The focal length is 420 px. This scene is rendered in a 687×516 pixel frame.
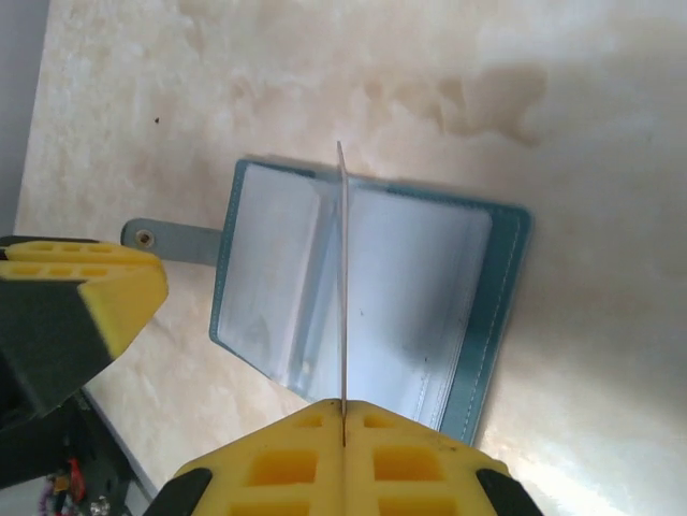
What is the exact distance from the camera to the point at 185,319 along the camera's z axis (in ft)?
0.87

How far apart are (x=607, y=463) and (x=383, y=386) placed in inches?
2.95

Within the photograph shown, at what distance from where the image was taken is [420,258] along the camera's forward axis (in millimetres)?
155

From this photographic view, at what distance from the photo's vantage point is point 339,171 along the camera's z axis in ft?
0.63

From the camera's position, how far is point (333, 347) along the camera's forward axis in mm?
179

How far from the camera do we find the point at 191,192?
0.868 ft

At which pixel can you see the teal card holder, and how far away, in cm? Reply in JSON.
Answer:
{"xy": [419, 291], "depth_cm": 15.5}

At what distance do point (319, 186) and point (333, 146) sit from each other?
0.02 metres

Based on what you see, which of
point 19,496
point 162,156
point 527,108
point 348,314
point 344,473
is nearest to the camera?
point 344,473

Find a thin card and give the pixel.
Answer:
(344, 290)

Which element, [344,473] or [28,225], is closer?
[344,473]

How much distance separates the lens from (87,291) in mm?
164

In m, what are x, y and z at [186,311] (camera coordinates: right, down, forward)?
(-0.099, 0.031, 0.265)

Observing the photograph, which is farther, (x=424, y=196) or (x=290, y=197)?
(x=290, y=197)

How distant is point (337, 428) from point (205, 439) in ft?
0.67

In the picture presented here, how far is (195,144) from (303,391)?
168mm

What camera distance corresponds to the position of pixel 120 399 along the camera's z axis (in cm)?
31.7

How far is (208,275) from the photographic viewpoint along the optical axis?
0.823ft

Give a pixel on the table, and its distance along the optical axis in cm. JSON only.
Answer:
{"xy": [323, 75], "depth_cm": 19.9}

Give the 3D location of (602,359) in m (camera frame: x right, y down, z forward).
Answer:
(0.078, 0.029, 0.126)
